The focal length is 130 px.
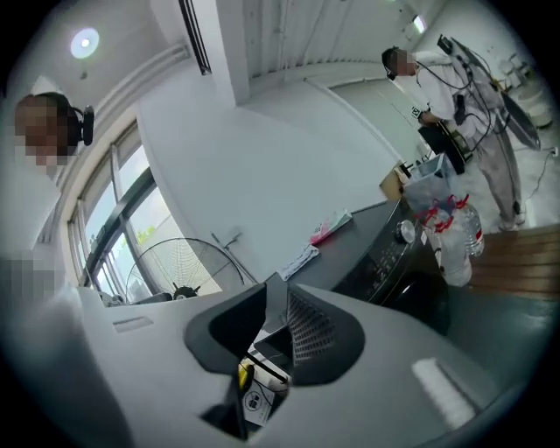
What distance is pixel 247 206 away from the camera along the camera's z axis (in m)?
1.03

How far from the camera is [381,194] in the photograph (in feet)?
3.68

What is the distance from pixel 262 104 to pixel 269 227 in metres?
1.35

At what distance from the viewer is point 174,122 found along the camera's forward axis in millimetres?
1107

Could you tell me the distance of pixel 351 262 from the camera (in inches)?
10.85

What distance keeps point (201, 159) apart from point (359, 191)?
58.45 inches

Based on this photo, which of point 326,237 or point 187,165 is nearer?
point 326,237

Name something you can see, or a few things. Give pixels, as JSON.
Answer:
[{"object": "knob", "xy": [404, 231]}]

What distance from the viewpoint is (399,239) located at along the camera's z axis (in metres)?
0.27

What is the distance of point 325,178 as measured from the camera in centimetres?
110.2

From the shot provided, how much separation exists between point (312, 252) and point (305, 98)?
1774 millimetres

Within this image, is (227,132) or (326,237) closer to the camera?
(326,237)

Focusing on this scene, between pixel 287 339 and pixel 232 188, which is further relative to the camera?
pixel 232 188

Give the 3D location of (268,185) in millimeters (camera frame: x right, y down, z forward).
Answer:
(-73, -273, 1060)

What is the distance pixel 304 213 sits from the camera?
104.4 centimetres

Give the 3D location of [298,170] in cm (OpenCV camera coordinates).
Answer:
(18.7, -42.4, 109.7)

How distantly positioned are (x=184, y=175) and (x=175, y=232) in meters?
0.62

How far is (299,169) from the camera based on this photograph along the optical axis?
1.10 meters
